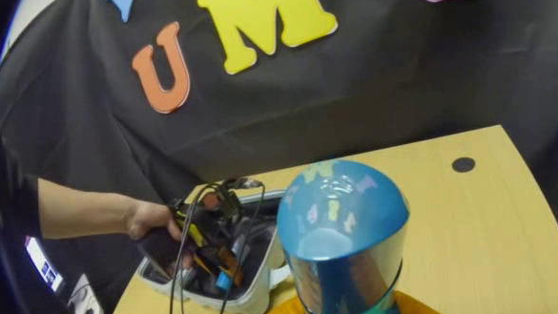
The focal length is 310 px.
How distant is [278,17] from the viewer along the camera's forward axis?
0.686 m

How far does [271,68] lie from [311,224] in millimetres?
747

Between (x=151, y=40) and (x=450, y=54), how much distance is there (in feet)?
2.603

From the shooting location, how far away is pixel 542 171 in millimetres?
684

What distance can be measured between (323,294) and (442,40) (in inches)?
27.66

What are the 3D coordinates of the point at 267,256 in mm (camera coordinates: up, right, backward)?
(-200, -26, -541)

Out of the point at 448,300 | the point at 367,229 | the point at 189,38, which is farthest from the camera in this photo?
the point at 189,38

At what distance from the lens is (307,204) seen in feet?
0.261

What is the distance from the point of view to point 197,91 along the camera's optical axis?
0.867 metres

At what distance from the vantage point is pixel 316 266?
0.236 feet

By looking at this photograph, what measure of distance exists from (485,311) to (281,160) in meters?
0.713

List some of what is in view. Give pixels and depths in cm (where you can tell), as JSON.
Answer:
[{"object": "blue bottle", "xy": [341, 237], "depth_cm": 7.0}, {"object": "white-shelled suitcase", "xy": [245, 299], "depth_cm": 46.8}, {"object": "wooden table", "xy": [493, 237]}]

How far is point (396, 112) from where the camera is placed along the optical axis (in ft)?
2.401

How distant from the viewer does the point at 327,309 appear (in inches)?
3.31

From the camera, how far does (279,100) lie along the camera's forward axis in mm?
812

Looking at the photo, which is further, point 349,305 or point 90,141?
point 90,141

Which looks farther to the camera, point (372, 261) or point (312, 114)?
point (312, 114)

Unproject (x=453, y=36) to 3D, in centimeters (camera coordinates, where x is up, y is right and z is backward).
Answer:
(31.7, 36.9, -57.3)
